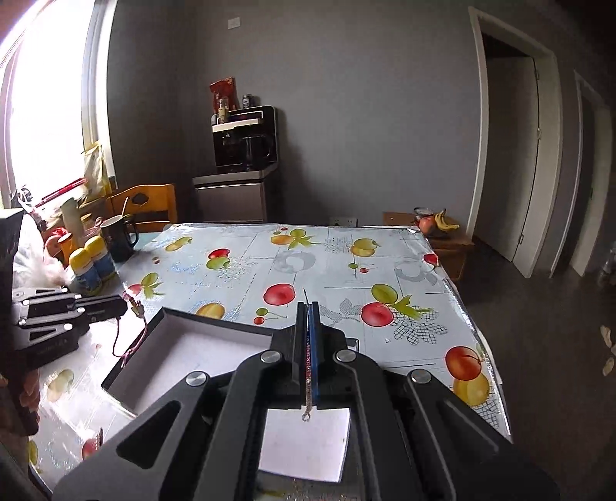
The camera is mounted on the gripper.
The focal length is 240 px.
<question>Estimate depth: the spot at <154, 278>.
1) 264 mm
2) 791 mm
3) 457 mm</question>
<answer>3)</answer>
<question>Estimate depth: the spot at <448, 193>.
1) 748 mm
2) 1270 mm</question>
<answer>2)</answer>
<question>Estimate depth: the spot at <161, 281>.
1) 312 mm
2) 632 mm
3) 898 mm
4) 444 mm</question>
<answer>4)</answer>
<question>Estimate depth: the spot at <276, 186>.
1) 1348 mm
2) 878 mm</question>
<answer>1)</answer>
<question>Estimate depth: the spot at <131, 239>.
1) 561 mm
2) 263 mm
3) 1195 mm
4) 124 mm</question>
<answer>1)</answer>
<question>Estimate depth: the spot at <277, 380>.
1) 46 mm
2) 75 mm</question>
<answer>2)</answer>
